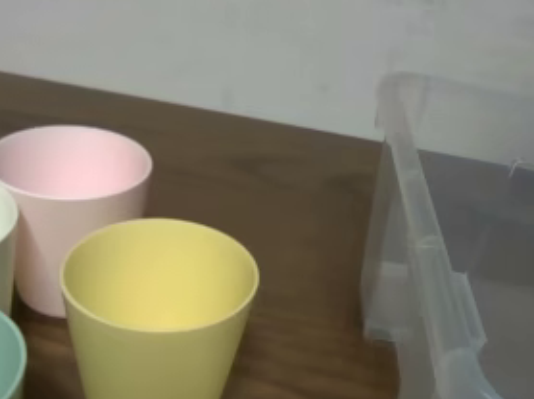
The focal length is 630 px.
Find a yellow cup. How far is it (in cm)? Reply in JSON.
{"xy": [160, 279], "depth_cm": 29.3}
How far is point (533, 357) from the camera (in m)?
0.385
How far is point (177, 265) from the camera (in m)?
0.290
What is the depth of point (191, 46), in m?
0.570
